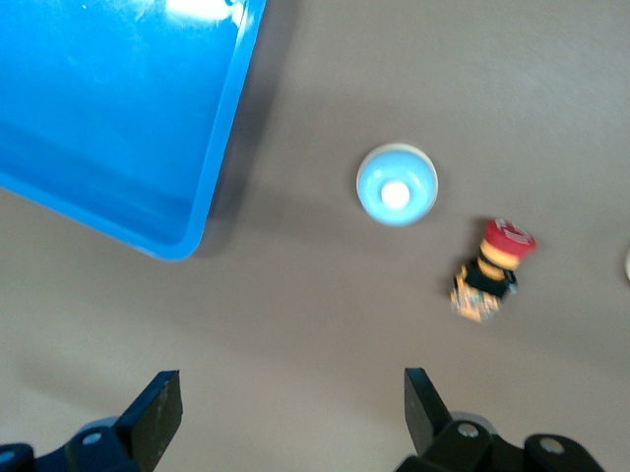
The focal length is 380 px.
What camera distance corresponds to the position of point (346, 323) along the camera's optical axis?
0.371m

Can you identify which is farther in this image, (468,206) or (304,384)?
(304,384)

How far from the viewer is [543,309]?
1.068ft

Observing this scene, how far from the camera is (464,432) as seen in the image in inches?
4.04

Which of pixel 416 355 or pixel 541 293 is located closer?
pixel 541 293

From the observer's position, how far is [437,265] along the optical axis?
1.085ft

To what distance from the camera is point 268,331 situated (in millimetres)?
394

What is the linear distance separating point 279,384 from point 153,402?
0.312 m

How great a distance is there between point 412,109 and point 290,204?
12.8 centimetres

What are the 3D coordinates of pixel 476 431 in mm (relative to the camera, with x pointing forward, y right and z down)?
(102, 43, 52)

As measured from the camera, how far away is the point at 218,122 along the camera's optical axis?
29.3 centimetres

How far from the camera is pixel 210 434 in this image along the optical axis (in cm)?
46.9

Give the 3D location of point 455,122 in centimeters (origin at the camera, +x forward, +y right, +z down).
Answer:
(28.8, 10.5, -8.8)

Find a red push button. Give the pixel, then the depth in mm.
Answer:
(488, 270), 295 mm

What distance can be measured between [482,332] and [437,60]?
0.235 m

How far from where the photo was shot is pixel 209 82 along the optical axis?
0.312 meters

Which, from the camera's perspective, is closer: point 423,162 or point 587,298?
point 423,162

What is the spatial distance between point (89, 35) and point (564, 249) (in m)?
0.432
